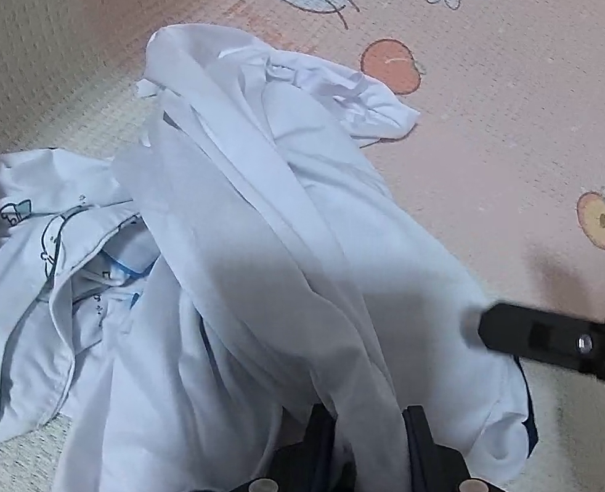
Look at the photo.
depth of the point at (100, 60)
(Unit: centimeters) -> 21.7 cm
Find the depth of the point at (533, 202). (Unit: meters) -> 0.298 m
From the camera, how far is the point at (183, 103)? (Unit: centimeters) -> 16.5 cm
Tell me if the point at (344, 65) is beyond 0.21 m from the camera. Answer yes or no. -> yes
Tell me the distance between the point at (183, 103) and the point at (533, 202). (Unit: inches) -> 11.6 in
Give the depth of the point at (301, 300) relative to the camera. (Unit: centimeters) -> 12.2 cm
